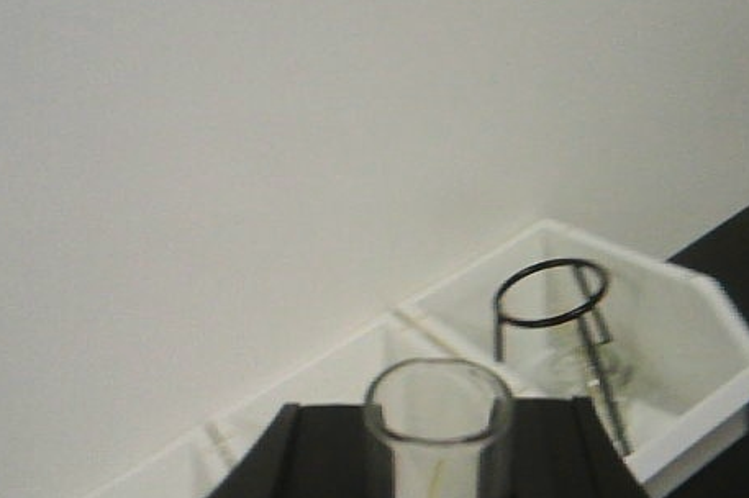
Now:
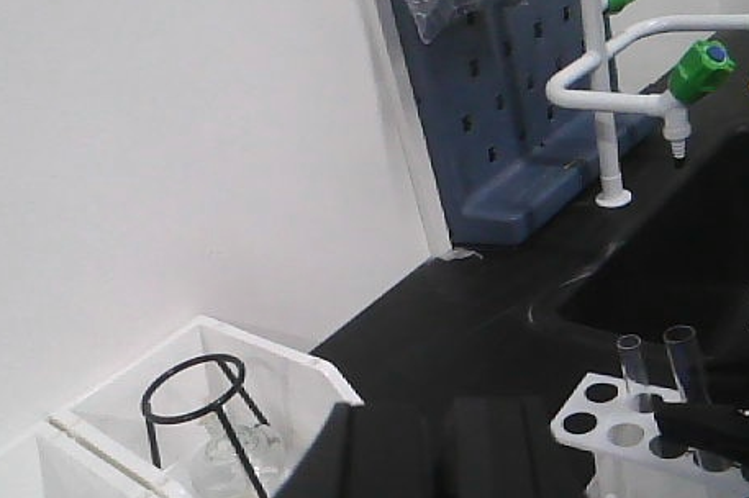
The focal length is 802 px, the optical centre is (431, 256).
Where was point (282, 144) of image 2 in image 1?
[647, 27]
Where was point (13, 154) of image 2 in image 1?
[382, 25]
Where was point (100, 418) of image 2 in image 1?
[443, 313]
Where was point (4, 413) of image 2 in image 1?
[356, 296]
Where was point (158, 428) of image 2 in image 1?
[505, 329]
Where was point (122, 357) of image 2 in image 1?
[464, 253]
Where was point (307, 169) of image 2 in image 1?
[671, 58]
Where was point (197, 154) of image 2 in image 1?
[557, 35]
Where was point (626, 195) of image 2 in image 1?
out of view
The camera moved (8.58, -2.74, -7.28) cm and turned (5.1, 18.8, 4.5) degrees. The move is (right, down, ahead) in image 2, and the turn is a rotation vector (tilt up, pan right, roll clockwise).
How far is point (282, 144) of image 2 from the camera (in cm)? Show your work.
In image 1: (647, 27)
Lens distortion: small
Without the rotation = (647, 27) rotated by (-5.1, -18.8, -4.5) degrees = (362, 103)
Parallax in x = 362 − 282 = 80 px
Pixels from centre = 362 − 431 = -69 px
Depth = (focal length × move right − pixels from centre × move ahead) ÷ parallax = (802 × 8.58 − (-69) × (-7.28)) ÷ 80 = (6881.16 − 502.32) ÷ 80 = 6378.84 ÷ 80 = 79.7 cm
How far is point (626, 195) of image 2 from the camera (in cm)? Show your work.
In image 1: out of view, so can't triangulate
Estimated depth ≈ 101.1 cm
